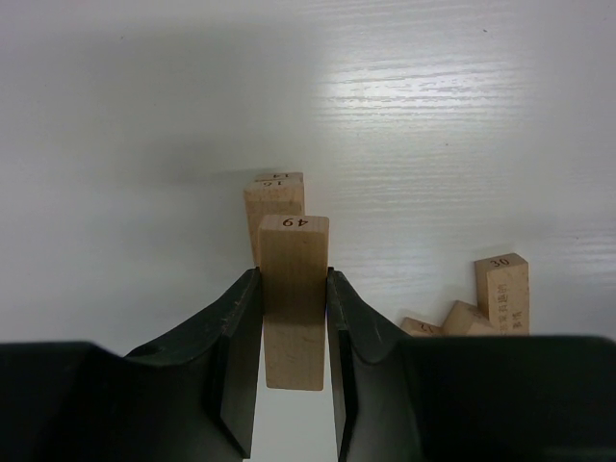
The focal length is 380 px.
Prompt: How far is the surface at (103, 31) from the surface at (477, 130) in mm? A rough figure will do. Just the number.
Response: 190

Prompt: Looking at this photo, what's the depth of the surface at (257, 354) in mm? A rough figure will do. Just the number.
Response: 120

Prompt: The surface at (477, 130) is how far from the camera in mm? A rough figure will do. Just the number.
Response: 197

